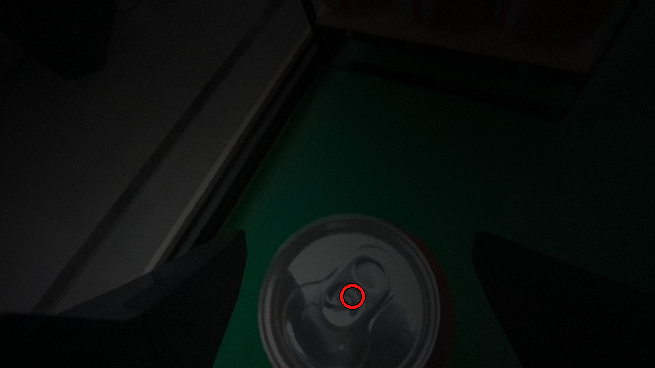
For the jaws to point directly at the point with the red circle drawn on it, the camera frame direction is down.
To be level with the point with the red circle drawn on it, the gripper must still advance nine millimetres.
